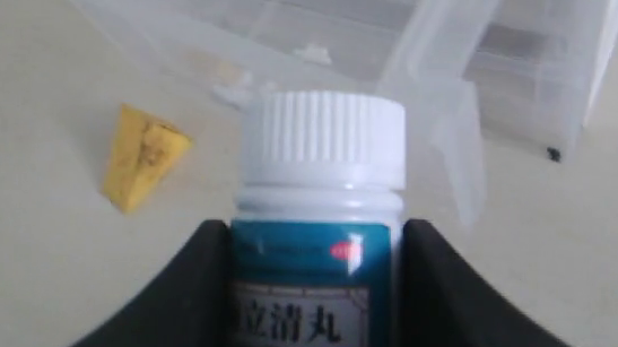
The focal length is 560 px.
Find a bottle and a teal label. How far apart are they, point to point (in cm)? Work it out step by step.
Bottle: at (316, 225), depth ≈ 9.7 cm
Teal label: at (310, 339), depth ≈ 9.4 cm
Offset across the image ≈ 1.8 cm
Depth offset = 9.7 - 9.4 = 0.3 cm
Total distance = √(offset across the image² + depth offset²) = √(1.8² + 0.3²) = 1.8 cm
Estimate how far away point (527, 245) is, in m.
0.329
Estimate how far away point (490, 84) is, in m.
0.352
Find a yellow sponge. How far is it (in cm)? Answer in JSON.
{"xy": [148, 146], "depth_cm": 40.3}
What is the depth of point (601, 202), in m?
0.334
